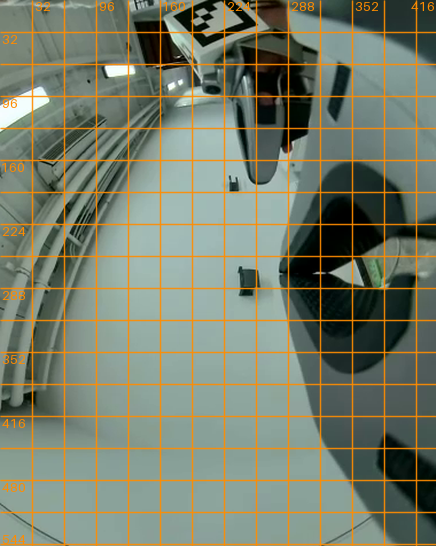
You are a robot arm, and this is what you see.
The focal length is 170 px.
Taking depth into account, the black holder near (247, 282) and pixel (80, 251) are 1.50 metres apart.
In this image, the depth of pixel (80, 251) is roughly 1.31 metres.
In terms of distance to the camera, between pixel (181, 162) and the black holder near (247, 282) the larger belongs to pixel (181, 162).
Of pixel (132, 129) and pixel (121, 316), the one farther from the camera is pixel (132, 129).
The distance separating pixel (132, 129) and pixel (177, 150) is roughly 0.91 metres.
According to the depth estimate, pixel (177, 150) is 2.18 metres from the camera.
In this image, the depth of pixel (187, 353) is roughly 1.02 metres.
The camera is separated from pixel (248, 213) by 1.53 metres.
